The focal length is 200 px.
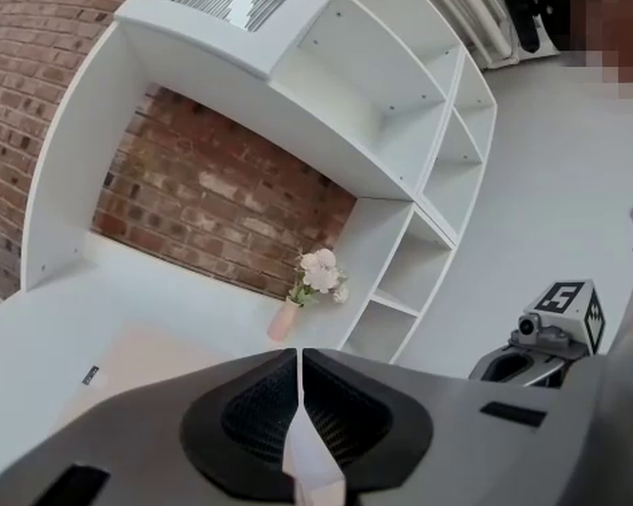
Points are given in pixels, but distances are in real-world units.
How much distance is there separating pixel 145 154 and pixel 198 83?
0.28 m

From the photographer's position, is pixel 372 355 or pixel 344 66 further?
pixel 372 355

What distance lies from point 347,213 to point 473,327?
73.5cm

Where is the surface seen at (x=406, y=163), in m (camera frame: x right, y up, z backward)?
(0.242, 0.237, -0.494)

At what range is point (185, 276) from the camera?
485 millimetres

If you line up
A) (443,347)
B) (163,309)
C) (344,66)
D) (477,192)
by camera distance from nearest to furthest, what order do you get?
(163,309)
(344,66)
(477,192)
(443,347)

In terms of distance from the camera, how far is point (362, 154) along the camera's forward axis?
36.8cm

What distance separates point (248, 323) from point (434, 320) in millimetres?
840

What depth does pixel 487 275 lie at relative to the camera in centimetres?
75.6

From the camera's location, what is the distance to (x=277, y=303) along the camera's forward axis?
25.01 inches

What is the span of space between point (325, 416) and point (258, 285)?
627mm

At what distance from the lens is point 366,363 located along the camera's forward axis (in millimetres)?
94

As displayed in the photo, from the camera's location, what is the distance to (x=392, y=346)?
0.64m

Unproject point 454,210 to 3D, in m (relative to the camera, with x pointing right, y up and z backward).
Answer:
(0.482, 0.145, -0.630)

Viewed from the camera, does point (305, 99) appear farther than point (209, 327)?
Yes

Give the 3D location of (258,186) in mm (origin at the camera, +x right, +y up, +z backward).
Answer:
(-175, 205, -586)

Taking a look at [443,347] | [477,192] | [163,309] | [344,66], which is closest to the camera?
[163,309]

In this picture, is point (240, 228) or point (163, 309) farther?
point (240, 228)

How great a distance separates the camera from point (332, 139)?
0.36 m

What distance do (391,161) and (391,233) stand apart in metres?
0.23

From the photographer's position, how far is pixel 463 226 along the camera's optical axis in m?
0.60

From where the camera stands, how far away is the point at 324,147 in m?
0.41

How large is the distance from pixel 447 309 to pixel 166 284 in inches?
43.60
